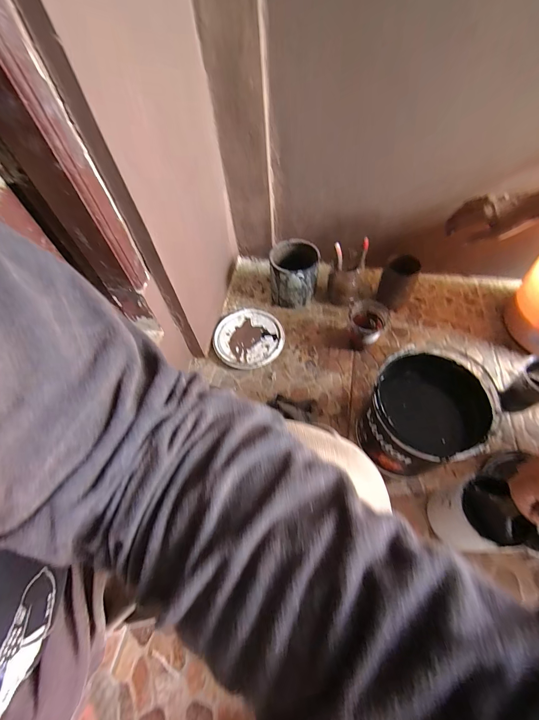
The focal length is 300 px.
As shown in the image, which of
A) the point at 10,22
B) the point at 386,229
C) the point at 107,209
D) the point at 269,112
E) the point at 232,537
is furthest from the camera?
the point at 386,229

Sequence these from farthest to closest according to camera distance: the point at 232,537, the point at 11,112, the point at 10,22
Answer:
1. the point at 11,112
2. the point at 10,22
3. the point at 232,537

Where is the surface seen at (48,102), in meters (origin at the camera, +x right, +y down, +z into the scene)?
(-0.241, -0.280, 0.322)

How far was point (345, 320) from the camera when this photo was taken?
2.637 feet

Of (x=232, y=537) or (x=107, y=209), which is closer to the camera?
(x=232, y=537)

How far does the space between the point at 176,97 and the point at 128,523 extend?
765mm

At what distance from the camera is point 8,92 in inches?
11.70

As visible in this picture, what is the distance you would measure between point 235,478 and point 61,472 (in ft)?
0.205

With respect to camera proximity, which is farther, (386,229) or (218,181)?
(386,229)

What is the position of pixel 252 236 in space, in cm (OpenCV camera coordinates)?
(-5.0, -37.2, 89.2)

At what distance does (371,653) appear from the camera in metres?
0.075

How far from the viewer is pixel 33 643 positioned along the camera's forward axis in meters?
0.187

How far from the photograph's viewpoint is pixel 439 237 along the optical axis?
2.890ft

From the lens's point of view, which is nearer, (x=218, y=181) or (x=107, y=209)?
(x=107, y=209)

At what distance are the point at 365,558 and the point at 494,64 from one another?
2.712 ft

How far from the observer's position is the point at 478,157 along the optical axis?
0.663 meters

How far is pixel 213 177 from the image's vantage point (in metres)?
0.746

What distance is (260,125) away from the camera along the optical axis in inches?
26.24

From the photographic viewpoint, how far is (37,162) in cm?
35.6

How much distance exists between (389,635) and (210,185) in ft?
2.865

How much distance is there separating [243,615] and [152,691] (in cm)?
57.3

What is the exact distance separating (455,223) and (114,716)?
3.384 ft

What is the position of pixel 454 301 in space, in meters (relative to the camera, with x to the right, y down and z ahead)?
(0.532, -0.169, 0.854)
